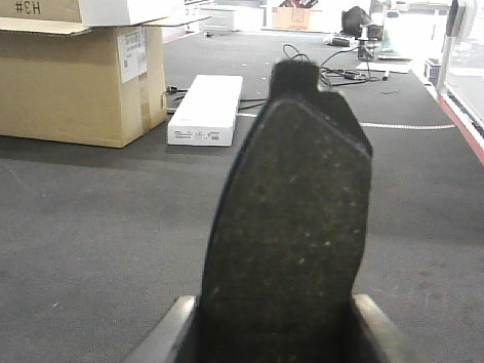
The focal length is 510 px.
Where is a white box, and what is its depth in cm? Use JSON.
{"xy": [202, 120], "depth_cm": 113.3}
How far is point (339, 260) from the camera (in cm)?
11.5
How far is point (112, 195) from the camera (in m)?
0.857
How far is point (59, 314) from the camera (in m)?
0.561
